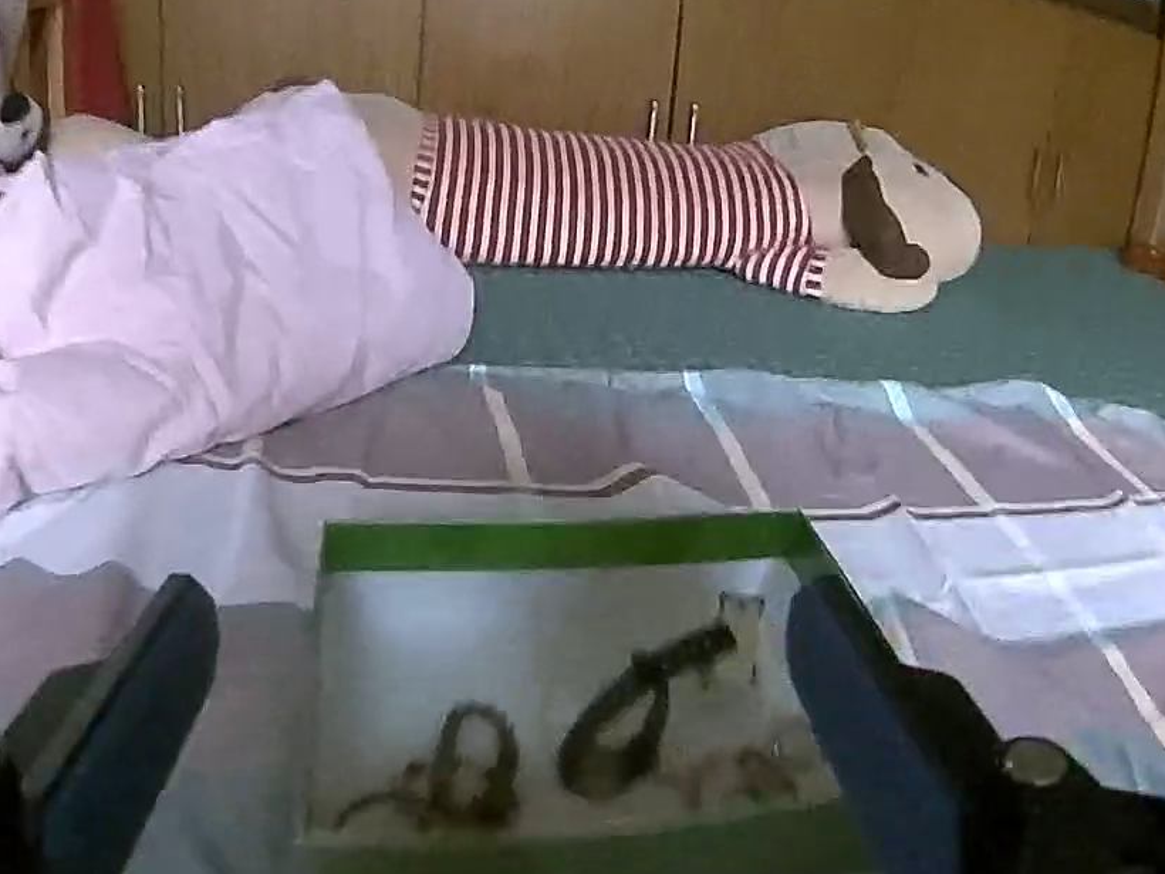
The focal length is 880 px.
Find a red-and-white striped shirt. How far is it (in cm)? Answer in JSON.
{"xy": [493, 189], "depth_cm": 105.9}
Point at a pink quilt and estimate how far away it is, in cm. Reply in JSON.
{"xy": [145, 304], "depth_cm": 61.2}
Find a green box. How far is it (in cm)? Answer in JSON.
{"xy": [429, 618], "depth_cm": 47.6}
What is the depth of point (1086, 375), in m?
0.884
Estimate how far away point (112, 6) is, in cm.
108.1
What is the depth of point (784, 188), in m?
1.095
